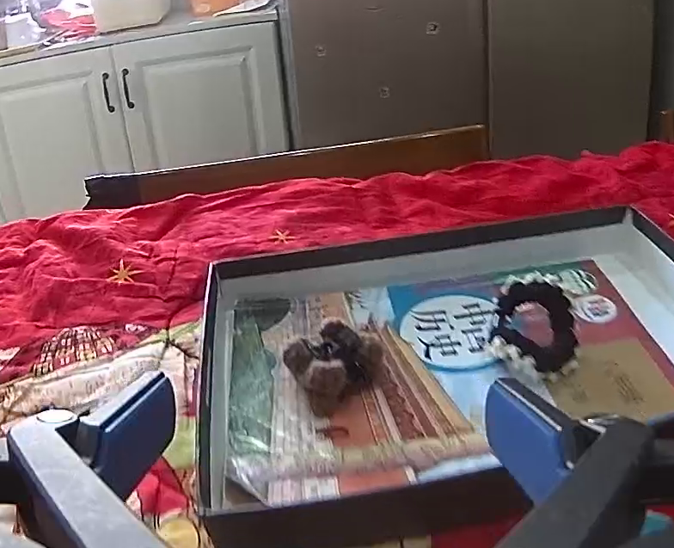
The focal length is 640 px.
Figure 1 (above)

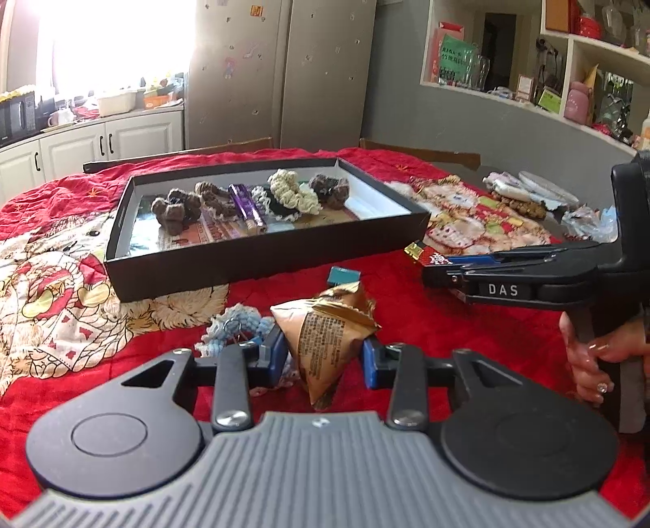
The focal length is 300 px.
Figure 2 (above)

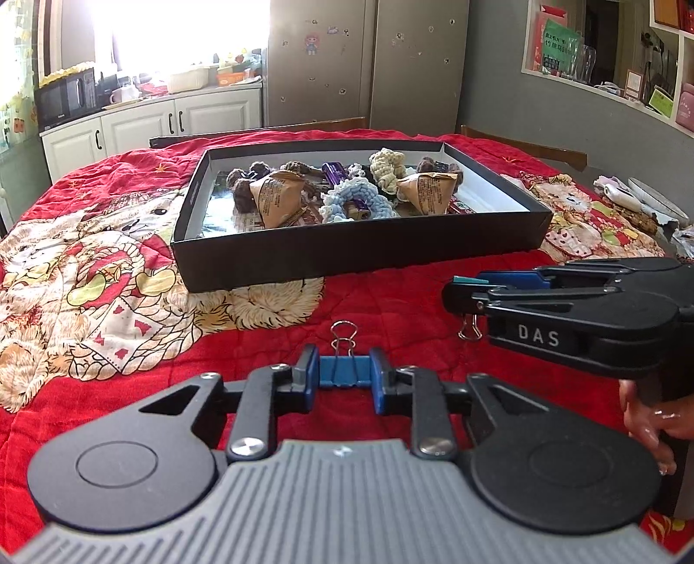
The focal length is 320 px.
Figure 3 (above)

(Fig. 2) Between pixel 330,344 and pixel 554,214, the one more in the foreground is pixel 330,344.
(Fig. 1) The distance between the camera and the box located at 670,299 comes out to 16 inches.
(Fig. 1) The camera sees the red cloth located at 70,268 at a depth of 20 inches.
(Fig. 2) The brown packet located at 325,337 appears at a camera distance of 5 inches.
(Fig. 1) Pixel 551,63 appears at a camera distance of 55 inches.
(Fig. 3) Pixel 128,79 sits 52 inches from the camera.
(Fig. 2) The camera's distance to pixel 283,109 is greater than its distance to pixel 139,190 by 38 inches.
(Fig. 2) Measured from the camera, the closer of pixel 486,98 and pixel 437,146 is pixel 486,98.
